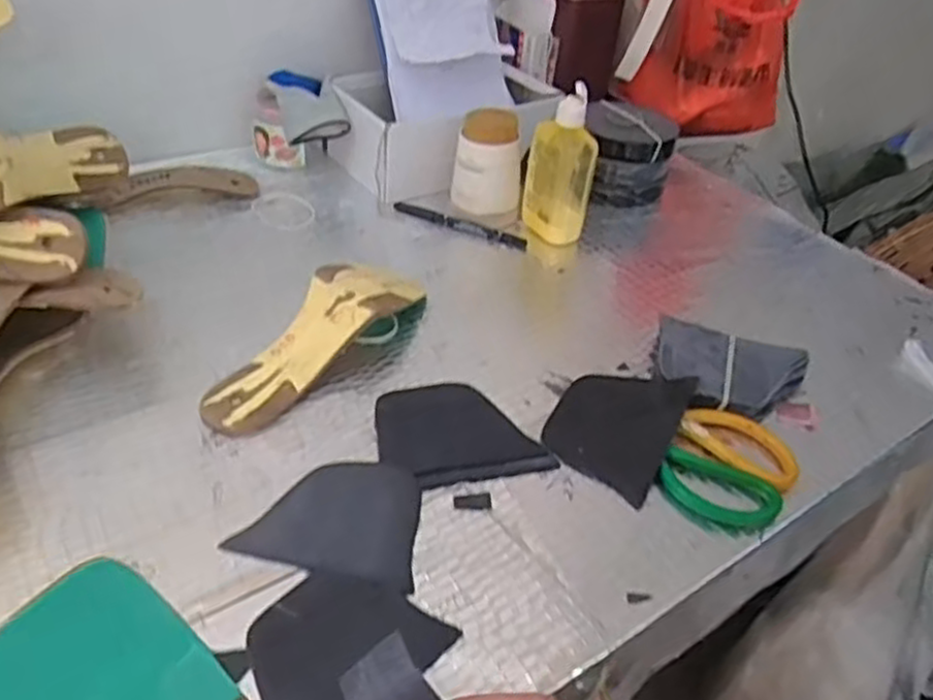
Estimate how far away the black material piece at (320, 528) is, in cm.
49.0
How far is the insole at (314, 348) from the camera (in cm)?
60.4
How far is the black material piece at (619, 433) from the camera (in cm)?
56.6
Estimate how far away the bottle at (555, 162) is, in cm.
75.4
